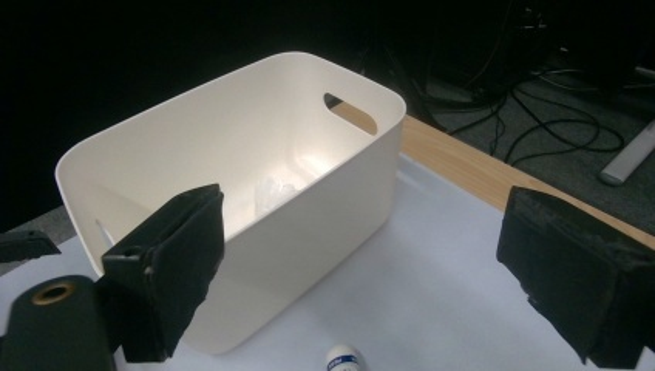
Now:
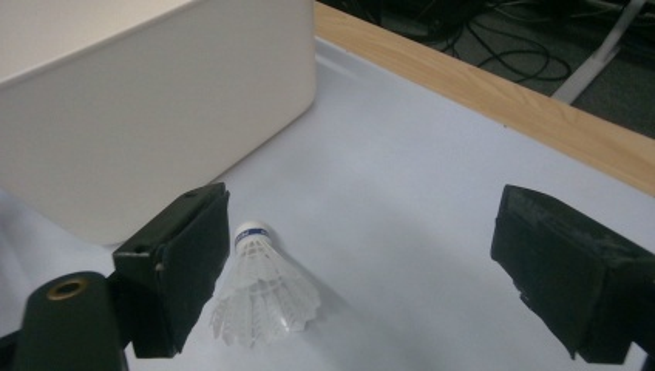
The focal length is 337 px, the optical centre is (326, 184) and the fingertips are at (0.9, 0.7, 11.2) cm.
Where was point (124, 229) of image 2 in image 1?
[230, 342]
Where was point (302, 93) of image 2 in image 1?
[382, 215]
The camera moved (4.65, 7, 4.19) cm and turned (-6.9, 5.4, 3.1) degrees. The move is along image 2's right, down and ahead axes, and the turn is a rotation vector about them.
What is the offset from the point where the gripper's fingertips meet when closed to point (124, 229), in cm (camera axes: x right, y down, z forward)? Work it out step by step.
In image 1: (230, 342)
Lens distortion: small
With the camera's turn undone = (230, 342) rotated by (6.9, -5.4, -3.1) degrees = (208, 304)
Parallax in x = 208 - 124 = 84 px
Pixels from centre = 208 - 326 = -118 px
Depth = (focal length × move right - pixels from centre × move ahead) / parallax = (337 × 4.65 - (-118) × 4.19) / 84 = (1567.05 - (-494.42)) / 84 = 2061.47 / 84 = 24.5 cm
Right of the camera = (x - centre x) × depth / focal length = (124 - 326) × 24.5 / 337 = -14.7 cm
Down from the camera = (y - centre y) × depth / focal length = (229 - 184) × 24.5 / 337 = 3.3 cm
From the fingertips = (right, down, depth) - fingertips = (-14.7, 3.3, 24.5) - (0.9, 0.7, 11.2) = (-15.6, 2.6, 13.3) cm
Between the fingers? no
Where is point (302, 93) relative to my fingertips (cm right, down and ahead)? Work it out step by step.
In image 1: (382, 215)
Lens distortion: small
With the camera's turn undone = (382, 215) rotated by (6.9, -5.4, -3.1) degrees = (350, 172)
Parallax in y = 172 - 93 = 79 px
Pixels from centre = 172 - 184 = -12 px
Depth = (focal length × move down - pixels from centre × move ahead) / parallax = (337 × 7 - (-12) × 4.19) / 79 = (2359 - (-50.28)) / 79 = 2409.28 / 79 = 30.5 cm
Right of the camera = (x - centre x) × depth / focal length = (302 - 326) × 30.5 / 337 = -2.2 cm
Down from the camera = (y - centre y) × depth / focal length = (93 - 184) × 30.5 / 337 = -8.2 cm
From the fingertips = (right, down, depth) - fingertips = (-2.2, -8.2, 30.5) - (0.9, 0.7, 11.2) = (-3.1, -8.9, 19.3) cm
Between the fingers? no
